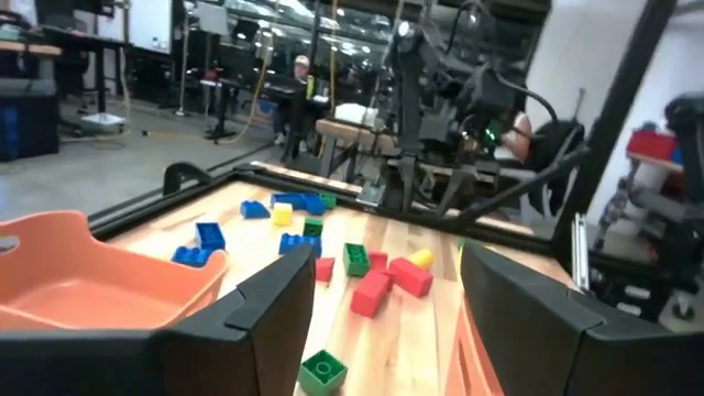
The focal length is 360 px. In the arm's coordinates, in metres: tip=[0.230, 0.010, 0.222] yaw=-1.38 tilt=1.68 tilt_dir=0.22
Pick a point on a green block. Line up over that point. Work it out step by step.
Green block: at (355, 257)
Going straight down, the gripper lands: below the image
Error right in the image ≈ 0.024 m
Error up in the image ≈ 0.398 m
Image right, in the arm's axes = (cos(yaw), sin(yaw)) = (cos(-1.38), sin(-1.38)) = (0.190, -0.982)
Image up, in the arm's axes = (-sin(yaw), cos(yaw)) = (0.982, 0.190)
Move = error right × image right + error up × image up = 0.024 × (0.190, -0.982) + 0.398 × (0.982, 0.190) = (0.395, 0.052) m
Target = tip + move = (0.230, 0.010) + (0.395, 0.052) = (0.625, 0.062) m
Distance to move = √(0.395² + 0.052²) = 0.398 m
Lined up before moving (within 0.02 m)? 0.398 ≥ 0.02, so no
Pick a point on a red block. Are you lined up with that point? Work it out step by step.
Red block: at (411, 278)
Going straight down, the gripper lands: below the image
Error right in the image ≈ 0.105 m
Error up in the image ≈ 0.362 m
Image right, in the arm's axes = (cos(yaw), sin(yaw)) = (cos(-1.38), sin(-1.38)) = (0.190, -0.982)
Image up, in the arm's axes = (-sin(yaw), cos(yaw)) = (0.982, 0.190)
Move = error right × image right + error up × image up = 0.105 × (0.190, -0.982) + 0.362 × (0.982, 0.190) = (0.375, -0.034) m
Target = tip + move = (0.230, 0.010) + (0.375, -0.034) = (0.605, -0.024) m
Distance to move = √(0.375² + (-0.034)²) = 0.377 m
Lined up (within 0.02 m)? 0.377 ≥ 0.02, so no
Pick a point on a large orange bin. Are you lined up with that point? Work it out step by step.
Large orange bin: at (79, 284)
Going straight down, the gripper lands: below the image
Error right in the image ≈ -0.271 m
Error up in the image ≈ 0.243 m
Image right, in the arm's axes = (cos(yaw), sin(yaw)) = (cos(-1.38), sin(-1.38)) = (0.190, -0.982)
Image up, in the arm's axes = (-sin(yaw), cos(yaw)) = (0.982, 0.190)
Move = error right × image right + error up × image up = -0.271 × (0.190, -0.982) + 0.243 × (0.982, 0.190) = (0.187, 0.312) m
Target = tip + move = (0.230, 0.010) + (0.187, 0.312) = (0.417, 0.322) m
Distance to move = √(0.187² + 0.312²) = 0.364 m
Lined up (within 0.02 m)? 0.364 ≥ 0.02, so no
